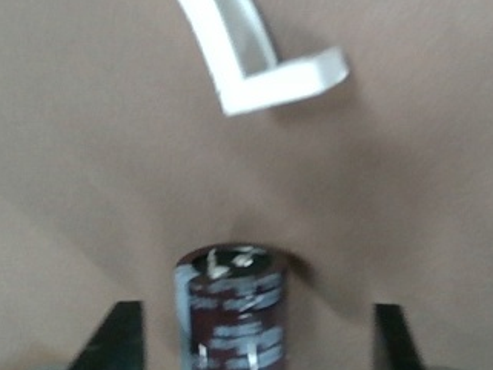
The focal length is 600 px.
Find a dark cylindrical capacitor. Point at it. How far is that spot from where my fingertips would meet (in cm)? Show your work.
Where the fingertips would meet: pixel (256, 351), depth ≈ 16.4 cm
Dark cylindrical capacitor: pixel (232, 281), depth ≈ 15.3 cm
Forward = object depth - fingertip depth = 15.3 - 16.4 = -1.1 cm
Right of the fingertips ≈ -0.5 cm
Down from the fingertips ≈ -2.2 cm
Straight-line distance = √(forward² + right² + down²) = √((-1.1)² + (-0.5)² + (-2.2)²) = 2.5 cm
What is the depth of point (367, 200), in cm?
16.1
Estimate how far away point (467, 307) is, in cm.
16.1
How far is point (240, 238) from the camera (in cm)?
17.2
